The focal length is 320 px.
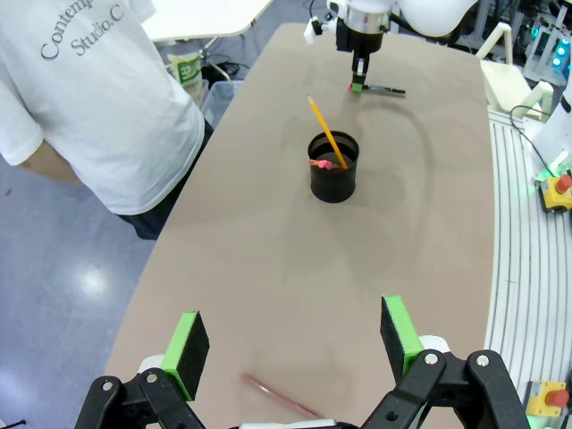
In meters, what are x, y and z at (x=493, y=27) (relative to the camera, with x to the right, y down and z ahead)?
(1.578, -1.504, 1.815)

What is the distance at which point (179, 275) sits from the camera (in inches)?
21.46

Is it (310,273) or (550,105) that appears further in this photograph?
(550,105)

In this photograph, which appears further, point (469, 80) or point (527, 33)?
point (527, 33)

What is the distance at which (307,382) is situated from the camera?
44.7cm

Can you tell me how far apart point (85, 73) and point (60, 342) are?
1662mm

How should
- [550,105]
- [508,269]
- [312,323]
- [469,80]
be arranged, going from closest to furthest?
[312,323] < [508,269] < [469,80] < [550,105]

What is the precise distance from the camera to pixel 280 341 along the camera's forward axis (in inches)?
18.87

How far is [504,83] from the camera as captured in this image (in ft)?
3.109

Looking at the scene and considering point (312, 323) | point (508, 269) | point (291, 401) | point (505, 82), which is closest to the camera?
point (291, 401)

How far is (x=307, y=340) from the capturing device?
1.562ft

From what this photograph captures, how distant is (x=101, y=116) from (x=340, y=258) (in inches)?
20.77

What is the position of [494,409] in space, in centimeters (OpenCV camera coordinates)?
(5.7, 5.2, 6.6)

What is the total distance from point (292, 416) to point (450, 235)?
0.398 metres

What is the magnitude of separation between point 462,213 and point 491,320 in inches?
9.67

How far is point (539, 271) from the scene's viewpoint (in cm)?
59.2

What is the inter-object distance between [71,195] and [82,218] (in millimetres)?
269

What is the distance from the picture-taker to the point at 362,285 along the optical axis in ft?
1.658

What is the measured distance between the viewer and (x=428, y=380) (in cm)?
8.3

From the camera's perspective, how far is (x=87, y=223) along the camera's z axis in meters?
1.762

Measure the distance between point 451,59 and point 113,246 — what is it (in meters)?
1.821

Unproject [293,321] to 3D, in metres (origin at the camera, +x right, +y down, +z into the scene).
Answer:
(0.007, 0.154, 0.492)

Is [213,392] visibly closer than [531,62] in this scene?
Yes
